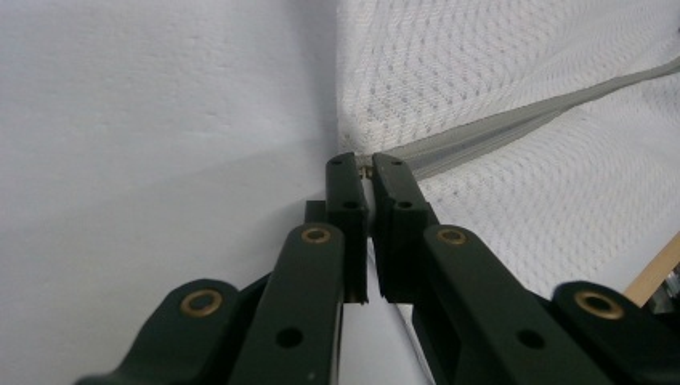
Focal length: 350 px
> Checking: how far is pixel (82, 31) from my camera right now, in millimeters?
96mm, roughly.
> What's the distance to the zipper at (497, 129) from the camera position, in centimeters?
Looks like 16.9cm.
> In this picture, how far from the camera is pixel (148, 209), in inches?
3.7in, roughly.
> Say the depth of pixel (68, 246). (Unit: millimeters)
The depth is 87mm.
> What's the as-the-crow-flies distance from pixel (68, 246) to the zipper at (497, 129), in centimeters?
Somewhere around 17.3cm.
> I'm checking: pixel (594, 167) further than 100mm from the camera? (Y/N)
Y
